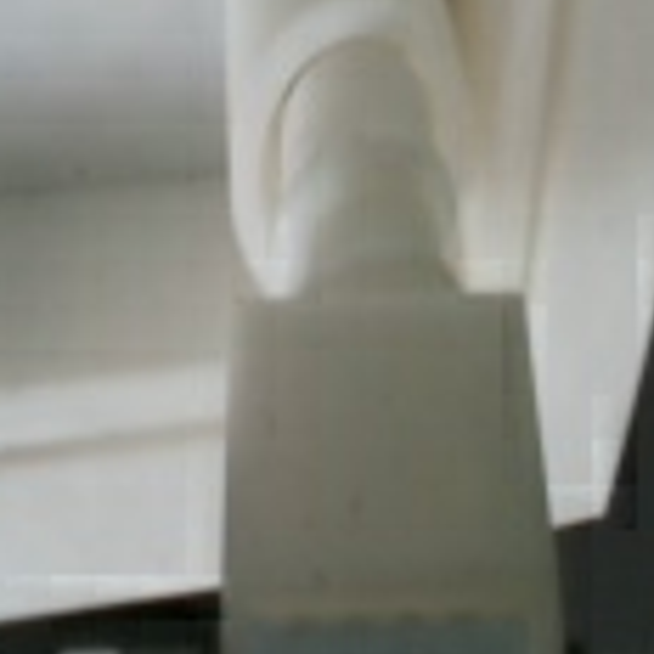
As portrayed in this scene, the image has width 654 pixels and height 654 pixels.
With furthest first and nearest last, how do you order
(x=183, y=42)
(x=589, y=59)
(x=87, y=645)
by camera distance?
1. (x=87, y=645)
2. (x=183, y=42)
3. (x=589, y=59)

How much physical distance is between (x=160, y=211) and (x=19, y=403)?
0.029 meters

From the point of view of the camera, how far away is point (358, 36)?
4.05 inches

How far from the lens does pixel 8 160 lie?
142 mm

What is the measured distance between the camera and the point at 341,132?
3.61 inches

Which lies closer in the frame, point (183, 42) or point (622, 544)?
point (183, 42)

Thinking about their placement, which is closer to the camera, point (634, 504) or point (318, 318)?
point (318, 318)

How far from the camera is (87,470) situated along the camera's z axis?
0.445ft

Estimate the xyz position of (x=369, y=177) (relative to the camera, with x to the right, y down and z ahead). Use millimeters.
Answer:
(4, -8, 89)

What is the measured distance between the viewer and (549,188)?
4.92 inches

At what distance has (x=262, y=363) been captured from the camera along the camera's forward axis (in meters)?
0.080

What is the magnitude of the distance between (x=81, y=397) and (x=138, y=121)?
0.090ft

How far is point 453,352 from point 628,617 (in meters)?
0.156

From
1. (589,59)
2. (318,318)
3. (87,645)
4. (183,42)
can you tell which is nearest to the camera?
(318,318)

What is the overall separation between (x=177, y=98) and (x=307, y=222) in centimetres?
5.7

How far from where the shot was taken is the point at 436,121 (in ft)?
0.377

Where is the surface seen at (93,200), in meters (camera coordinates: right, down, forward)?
(-0.038, -0.012, 0.146)

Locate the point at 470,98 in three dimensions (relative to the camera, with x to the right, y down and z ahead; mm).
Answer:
(21, -19, 127)

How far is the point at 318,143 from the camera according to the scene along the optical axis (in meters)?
0.094

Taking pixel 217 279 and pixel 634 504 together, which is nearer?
pixel 217 279

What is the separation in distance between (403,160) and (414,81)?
0.016 metres

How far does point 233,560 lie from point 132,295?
69mm

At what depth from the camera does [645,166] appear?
125mm
